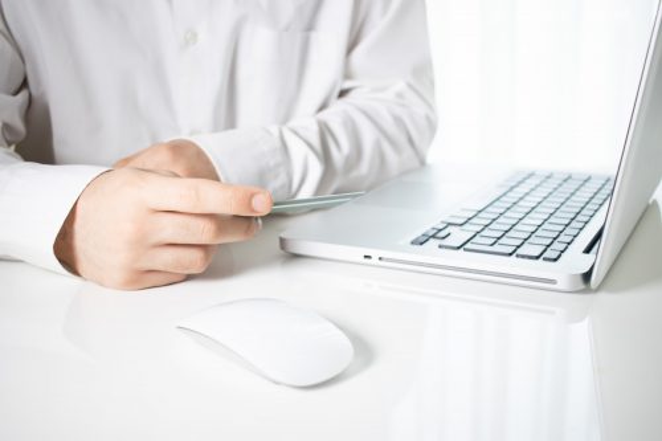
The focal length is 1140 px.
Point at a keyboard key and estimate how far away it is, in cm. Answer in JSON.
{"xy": [490, 249], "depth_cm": 72.8}
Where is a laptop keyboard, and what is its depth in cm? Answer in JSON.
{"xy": [523, 217], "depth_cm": 80.1}
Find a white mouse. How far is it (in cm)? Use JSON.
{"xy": [277, 339], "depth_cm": 61.0}
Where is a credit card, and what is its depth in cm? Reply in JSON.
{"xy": [313, 203], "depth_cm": 86.7}
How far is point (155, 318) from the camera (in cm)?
67.9
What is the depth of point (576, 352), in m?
0.628
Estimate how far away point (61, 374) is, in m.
0.612
